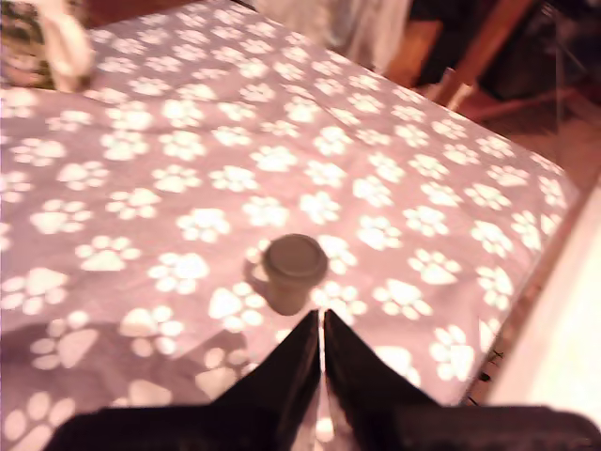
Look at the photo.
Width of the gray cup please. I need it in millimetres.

31mm

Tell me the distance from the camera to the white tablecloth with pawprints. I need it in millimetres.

286mm

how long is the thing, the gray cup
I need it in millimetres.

46mm

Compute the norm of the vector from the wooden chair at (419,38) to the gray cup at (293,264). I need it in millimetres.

485mm

